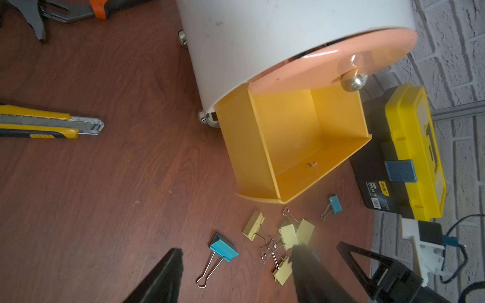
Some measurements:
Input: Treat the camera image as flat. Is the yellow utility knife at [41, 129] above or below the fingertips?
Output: Above.
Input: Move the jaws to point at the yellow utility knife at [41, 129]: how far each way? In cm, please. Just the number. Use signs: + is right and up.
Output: [-21.9, +2.7]
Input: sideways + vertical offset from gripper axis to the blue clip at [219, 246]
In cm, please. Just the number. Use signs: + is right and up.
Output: [-3.3, -17.9]
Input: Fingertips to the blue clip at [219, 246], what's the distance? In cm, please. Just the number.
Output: 22.7
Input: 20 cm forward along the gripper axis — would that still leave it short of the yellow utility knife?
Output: No.
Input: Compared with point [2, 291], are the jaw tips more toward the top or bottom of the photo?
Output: Top.
